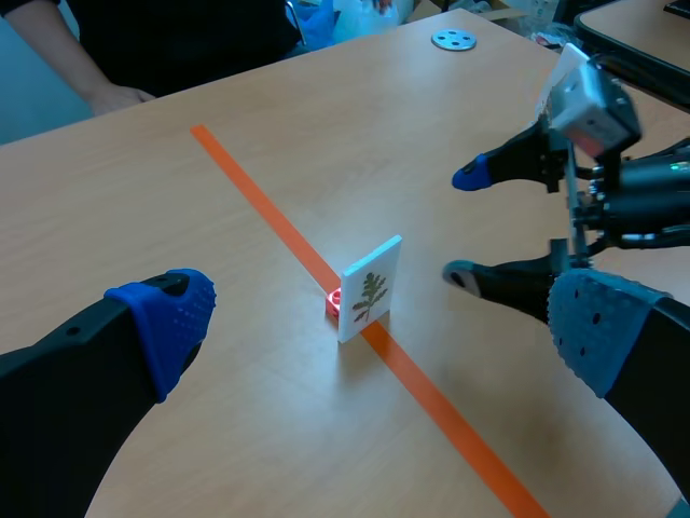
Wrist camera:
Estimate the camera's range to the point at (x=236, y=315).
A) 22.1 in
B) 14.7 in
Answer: B) 14.7 in
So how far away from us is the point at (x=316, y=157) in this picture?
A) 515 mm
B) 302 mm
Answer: A) 515 mm
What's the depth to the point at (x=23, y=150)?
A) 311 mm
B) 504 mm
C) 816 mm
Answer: B) 504 mm
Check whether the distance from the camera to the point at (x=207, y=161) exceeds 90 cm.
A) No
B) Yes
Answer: A) No
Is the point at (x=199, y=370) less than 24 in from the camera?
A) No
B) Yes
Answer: B) Yes
